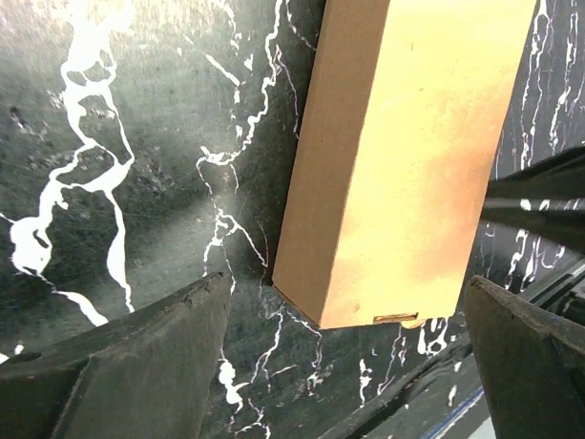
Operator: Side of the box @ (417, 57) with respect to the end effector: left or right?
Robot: Right
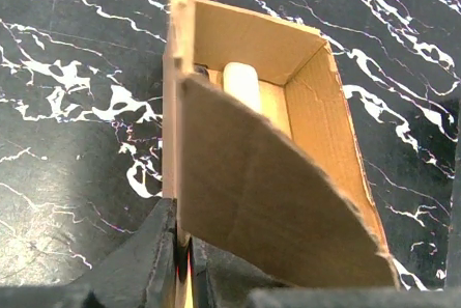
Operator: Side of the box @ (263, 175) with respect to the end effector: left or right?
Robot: Right
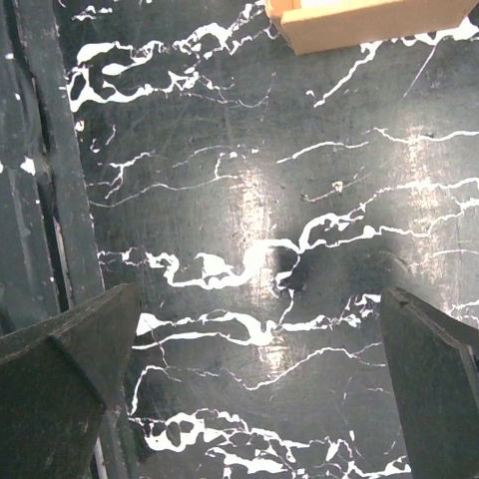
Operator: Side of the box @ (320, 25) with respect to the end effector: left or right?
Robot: Right
